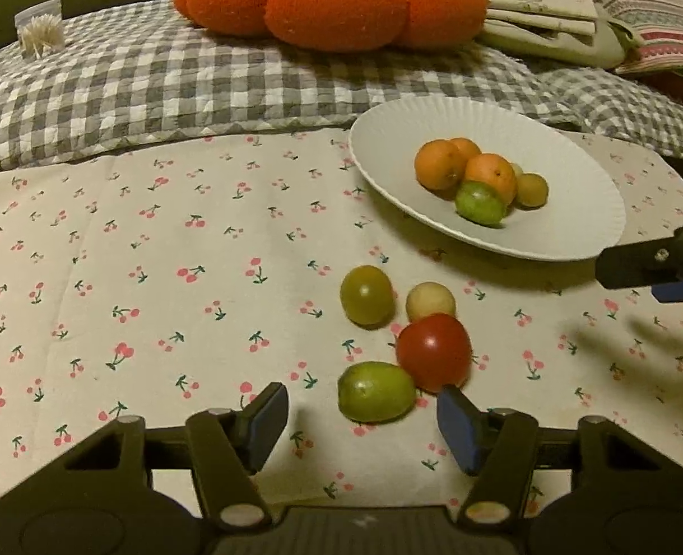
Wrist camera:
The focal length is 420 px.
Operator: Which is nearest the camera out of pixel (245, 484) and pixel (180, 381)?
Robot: The nearer one is pixel (245, 484).
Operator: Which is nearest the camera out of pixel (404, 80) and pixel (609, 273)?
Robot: The nearer one is pixel (609, 273).
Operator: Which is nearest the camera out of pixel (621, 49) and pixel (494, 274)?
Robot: The nearer one is pixel (494, 274).
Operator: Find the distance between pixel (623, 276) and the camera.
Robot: I'd say 15 centimetres.
